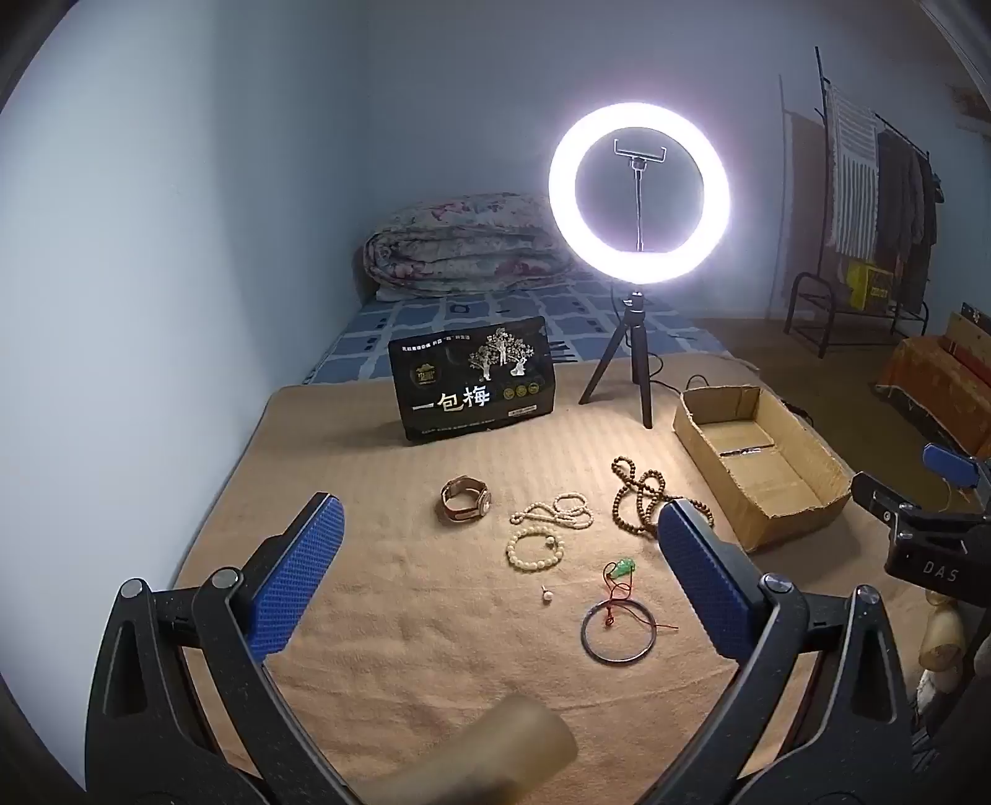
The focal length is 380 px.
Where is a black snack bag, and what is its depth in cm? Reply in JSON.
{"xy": [475, 378], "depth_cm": 54.8}
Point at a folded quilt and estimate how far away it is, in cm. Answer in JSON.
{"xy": [463, 248], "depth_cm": 118.8}
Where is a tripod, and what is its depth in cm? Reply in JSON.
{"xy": [637, 356], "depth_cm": 55.5}
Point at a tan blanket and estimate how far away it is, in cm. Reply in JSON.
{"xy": [434, 649], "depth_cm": 28.2}
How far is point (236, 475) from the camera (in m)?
0.48
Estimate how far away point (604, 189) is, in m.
0.45
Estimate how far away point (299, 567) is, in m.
0.08
